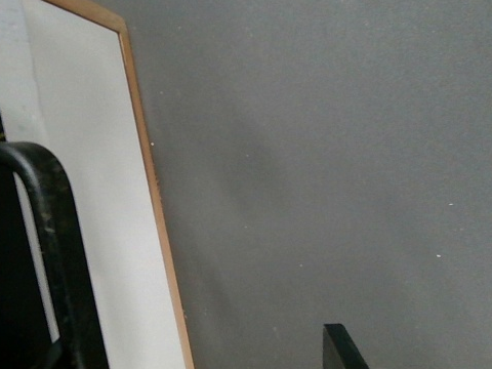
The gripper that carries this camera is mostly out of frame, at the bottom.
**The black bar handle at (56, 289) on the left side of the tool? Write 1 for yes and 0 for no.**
1

